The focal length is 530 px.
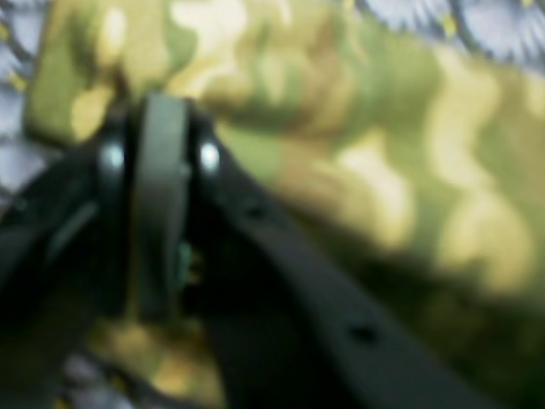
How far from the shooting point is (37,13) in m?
0.210

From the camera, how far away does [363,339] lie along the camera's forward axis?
0.234ft

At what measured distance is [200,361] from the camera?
0.660ft

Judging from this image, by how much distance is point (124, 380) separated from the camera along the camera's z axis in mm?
207

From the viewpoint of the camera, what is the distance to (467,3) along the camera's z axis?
8.57 inches

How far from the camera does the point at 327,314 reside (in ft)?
0.233

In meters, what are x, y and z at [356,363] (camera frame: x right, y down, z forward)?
(0.009, 0.018, 0.065)

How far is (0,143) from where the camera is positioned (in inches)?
8.15

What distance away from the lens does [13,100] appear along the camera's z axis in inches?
8.19

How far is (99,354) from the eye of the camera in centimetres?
20.3
